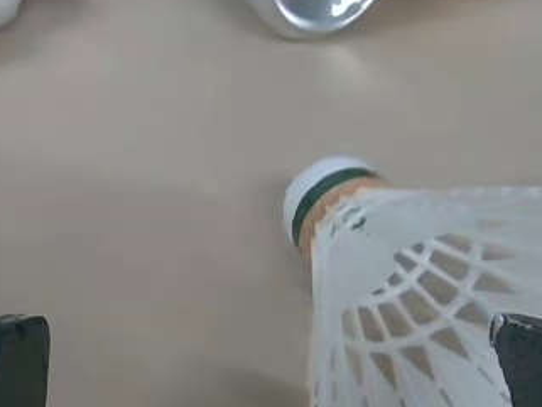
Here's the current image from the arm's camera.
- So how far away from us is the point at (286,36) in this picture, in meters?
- That's 0.240 m.
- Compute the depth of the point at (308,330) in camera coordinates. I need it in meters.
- 0.142 m from the camera.
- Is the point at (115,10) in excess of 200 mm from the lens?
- Yes.
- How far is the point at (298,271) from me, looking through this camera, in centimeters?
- 15.4 cm, roughly.
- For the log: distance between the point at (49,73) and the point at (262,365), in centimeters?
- Estimated: 13.6 cm.
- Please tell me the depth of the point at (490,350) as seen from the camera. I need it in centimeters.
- That's 12.6 cm.
